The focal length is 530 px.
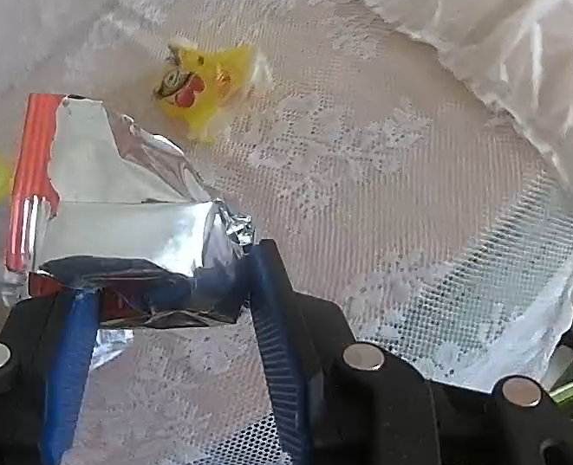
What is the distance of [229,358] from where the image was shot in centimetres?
23.2

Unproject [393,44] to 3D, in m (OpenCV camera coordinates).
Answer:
(0.058, -0.094, 0.262)

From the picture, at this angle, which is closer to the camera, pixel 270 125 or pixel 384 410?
pixel 384 410

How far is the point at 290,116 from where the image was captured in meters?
0.27

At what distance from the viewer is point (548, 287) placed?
233 mm

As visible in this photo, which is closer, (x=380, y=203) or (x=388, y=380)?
(x=388, y=380)

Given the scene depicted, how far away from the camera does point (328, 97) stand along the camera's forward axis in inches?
10.37

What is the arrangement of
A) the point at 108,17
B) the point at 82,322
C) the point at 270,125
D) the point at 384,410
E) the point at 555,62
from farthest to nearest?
the point at 108,17, the point at 270,125, the point at 555,62, the point at 82,322, the point at 384,410

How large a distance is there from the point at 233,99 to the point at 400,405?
200 mm

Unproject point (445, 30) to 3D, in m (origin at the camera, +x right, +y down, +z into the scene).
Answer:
(0.084, -0.096, 0.249)

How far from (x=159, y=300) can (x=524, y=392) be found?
0.243ft

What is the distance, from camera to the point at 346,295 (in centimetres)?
22.7

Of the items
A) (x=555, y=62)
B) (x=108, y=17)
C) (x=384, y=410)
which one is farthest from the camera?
(x=108, y=17)

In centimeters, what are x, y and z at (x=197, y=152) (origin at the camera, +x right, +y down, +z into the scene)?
(-4.7, -4.2, 27.7)

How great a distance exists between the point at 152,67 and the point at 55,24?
12.0 centimetres

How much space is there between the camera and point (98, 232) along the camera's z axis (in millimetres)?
108

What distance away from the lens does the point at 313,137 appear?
0.26 meters

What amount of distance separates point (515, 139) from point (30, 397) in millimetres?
217

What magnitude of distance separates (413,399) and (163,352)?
0.18 metres

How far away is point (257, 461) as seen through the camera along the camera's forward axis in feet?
0.73

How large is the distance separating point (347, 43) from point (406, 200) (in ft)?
0.31

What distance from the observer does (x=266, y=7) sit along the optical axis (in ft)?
0.98

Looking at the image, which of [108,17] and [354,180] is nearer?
[354,180]
